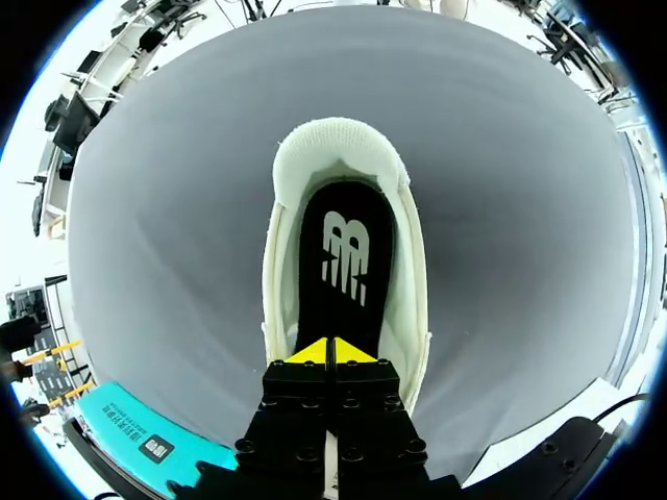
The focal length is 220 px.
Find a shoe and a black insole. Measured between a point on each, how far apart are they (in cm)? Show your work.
Shoe: pixel (344, 273), depth ≈ 13.2 cm
Black insole: pixel (346, 242), depth ≈ 12.9 cm
Gap in the image plane ≈ 1.9 cm
Depth gap = 13.2 - 12.9 = 0.3 cm
Total distance = √(gap in the image plane² + depth gap²) = √(1.9² + 0.3²) = 1.9 cm
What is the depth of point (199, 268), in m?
0.196
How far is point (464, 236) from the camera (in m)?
0.165
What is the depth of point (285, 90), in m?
0.178
